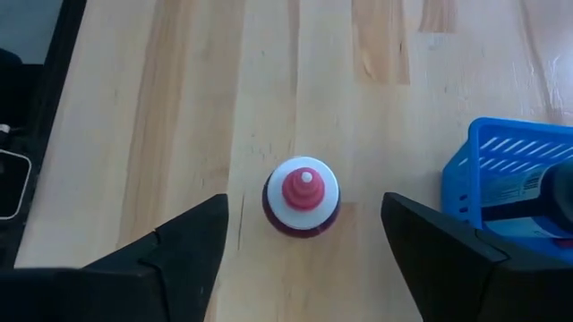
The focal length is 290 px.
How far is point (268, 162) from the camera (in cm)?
21.1
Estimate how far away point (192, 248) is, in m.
0.07
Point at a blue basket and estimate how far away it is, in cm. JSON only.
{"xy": [510, 147], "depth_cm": 16.9}
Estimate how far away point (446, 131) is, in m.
0.21
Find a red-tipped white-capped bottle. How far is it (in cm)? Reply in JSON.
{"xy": [301, 190], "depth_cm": 10.2}
